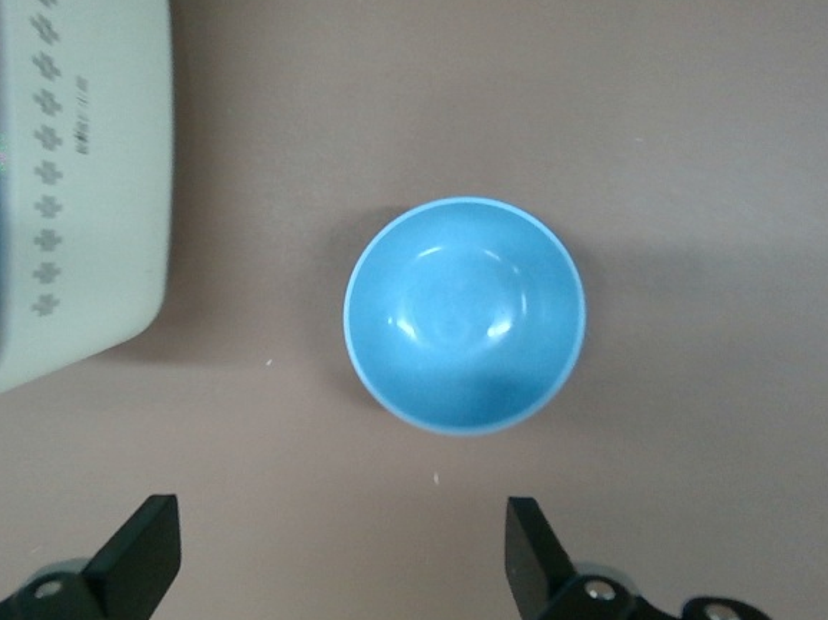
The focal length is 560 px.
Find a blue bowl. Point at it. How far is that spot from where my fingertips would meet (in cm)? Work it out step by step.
Where the fingertips would meet: pixel (342, 529), depth ≈ 16.4 cm
Blue bowl: pixel (466, 299), depth ≈ 34.5 cm
Forward = object depth − fingertip depth = 34.5 − 16.4 = 18.1 cm
Right of the fingertips ≈ 6.6 cm
Down from the fingertips ≈ -7.5 cm
Total distance = √(forward² + right² + down²) = √(18.1² + 6.6² + (-7.5)²) = 20.7 cm
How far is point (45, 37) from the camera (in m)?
0.206
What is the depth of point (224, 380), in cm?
37.6
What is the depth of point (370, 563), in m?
0.393
